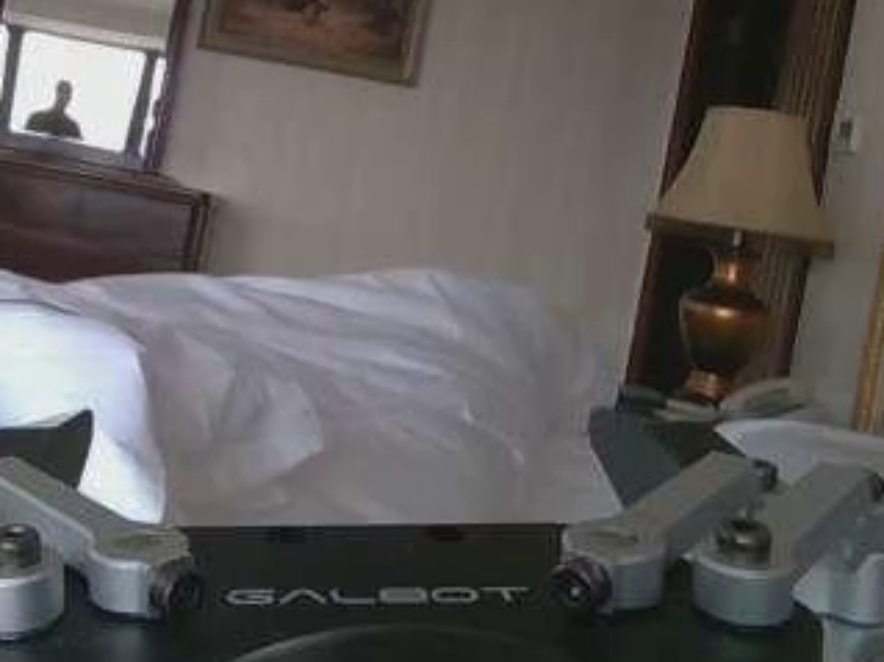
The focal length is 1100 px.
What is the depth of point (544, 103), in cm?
395.0
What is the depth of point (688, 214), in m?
2.601
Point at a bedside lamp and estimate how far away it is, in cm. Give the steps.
Pixel: (744, 181)
Edges: (716, 110), (760, 341)
Size in pixels = sqrt((760 - 716)**2 + (341 - 110)**2) = 235 px
Real size ~ 56.3 cm
Depth = focal length * real size / size in pixels = 1100 * 56.3 / 235 = 263.5 cm
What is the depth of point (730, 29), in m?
3.766
